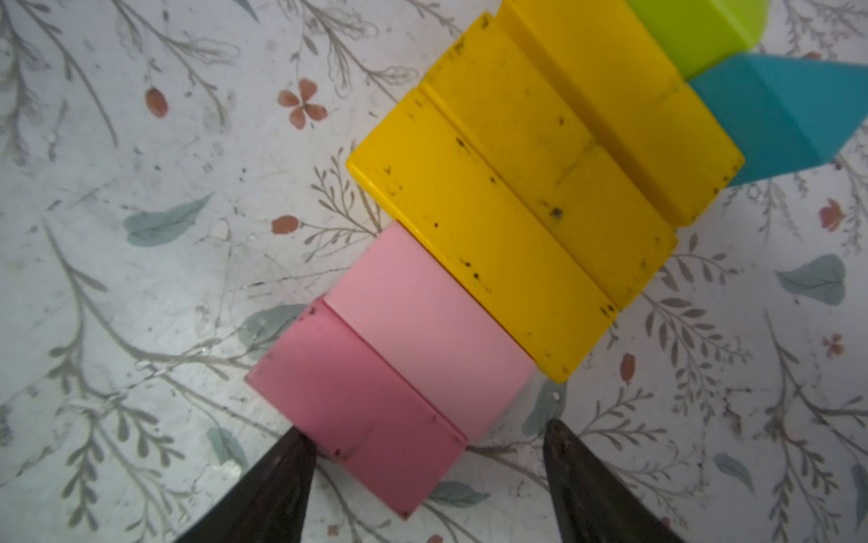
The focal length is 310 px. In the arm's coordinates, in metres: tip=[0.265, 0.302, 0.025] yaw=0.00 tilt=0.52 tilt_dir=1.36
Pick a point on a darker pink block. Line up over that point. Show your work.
Darker pink block: at (356, 404)
Spot straight below the gripper: (432, 442)
Gap right in the picture ≈ -0.023 m
Gap up in the picture ≈ 0.014 m
Picture right, in the arm's axes = (cos(yaw), sin(yaw)) = (cos(0.00), sin(0.00)) = (1.000, 0.000)
Picture up, in the arm's axes = (-sin(yaw), cos(yaw)) = (0.000, 1.000)
Move = gap right × picture right + gap up × picture up = -0.023 × (1.000, 0.000) + 0.014 × (0.000, 1.000) = (-0.023, 0.014) m
Target = tip + move = (0.265, 0.302) + (-0.023, 0.014) = (0.242, 0.316) m
Length of the move = √((-0.023)² + 0.014²) = 0.027 m
Lined up before the move (within 0.02 m)? 0.027 ≥ 0.02, so no
